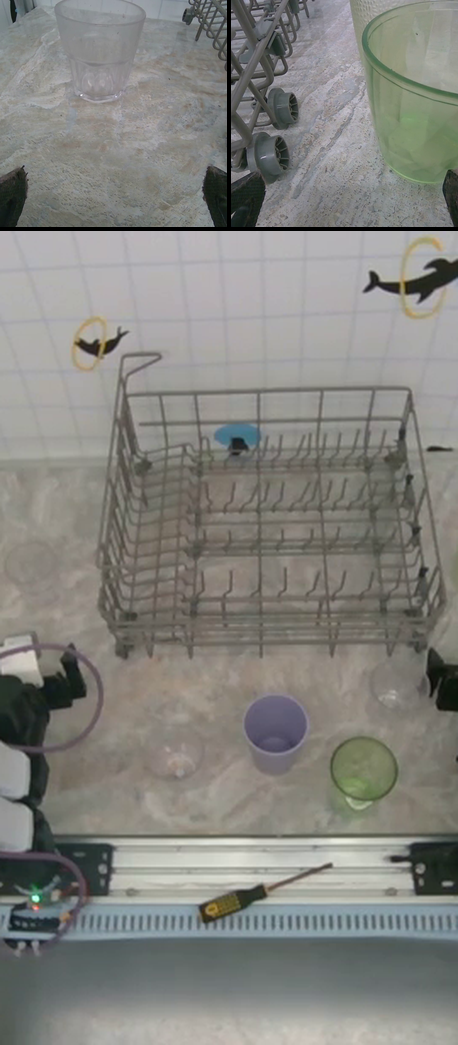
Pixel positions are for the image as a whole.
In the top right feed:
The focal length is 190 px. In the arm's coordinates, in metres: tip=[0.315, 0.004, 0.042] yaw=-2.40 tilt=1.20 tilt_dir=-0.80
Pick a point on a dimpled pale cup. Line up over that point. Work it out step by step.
Dimpled pale cup: at (359, 12)
Where the gripper would land: (357, 203)
Offset right in the picture ≈ 0.009 m
Offset up in the picture ≈ 0.141 m
Picture right, in the arm's axes = (cos(yaw), sin(yaw)) = (cos(-2.40), sin(-2.40)) = (-0.737, -0.675)
Picture up, in the arm's axes = (-sin(yaw), cos(yaw)) = (0.675, -0.737)
Move = offset right · picture right + offset up · picture up = 0.009 · (-0.737, -0.675) + 0.141 · (0.675, -0.737) = (0.089, -0.110) m
Target = tip + move = (0.315, 0.004) + (0.089, -0.110) = (0.404, -0.106) m
Distance to move = √(0.089² + (-0.110)²) = 0.141 m
Already lined up (within 0.02 m)? 0.141 ≥ 0.02, so no
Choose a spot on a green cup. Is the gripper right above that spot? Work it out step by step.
Green cup: at (433, 109)
Where the gripper would land: (357, 203)
Offset right in the picture ≈ 0.032 m
Offset up in the picture ≈ 0.006 m
Picture right, in the arm's axes = (cos(yaw), sin(yaw)) = (cos(-2.40), sin(-2.40)) = (-0.737, -0.675)
Picture up, in the arm's axes = (-sin(yaw), cos(yaw)) = (0.675, -0.737)
Move = offset right · picture right + offset up · picture up = 0.032 · (-0.737, -0.675) + 0.006 · (0.675, -0.737) = (-0.020, -0.026) m
Target = tip + move = (0.315, 0.004) + (-0.020, -0.026) = (0.295, -0.022) m
Distance to move = √((-0.020)² + (-0.026)²) = 0.033 m
Lined up (within 0.02 m)? 0.033 ≥ 0.02, so no
